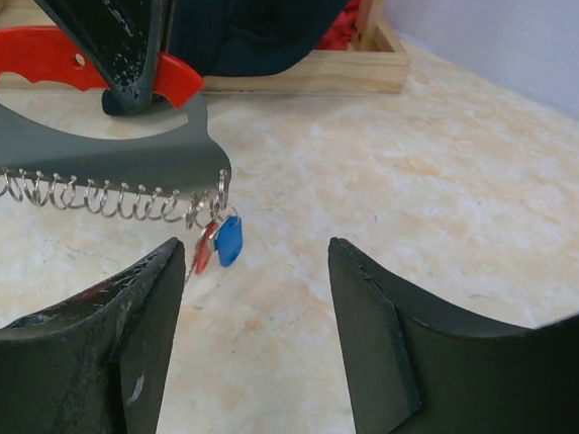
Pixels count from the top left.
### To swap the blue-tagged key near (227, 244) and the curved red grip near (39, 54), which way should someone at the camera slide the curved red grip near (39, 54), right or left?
right

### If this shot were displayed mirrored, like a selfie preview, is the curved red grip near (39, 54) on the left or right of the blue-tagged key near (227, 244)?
right

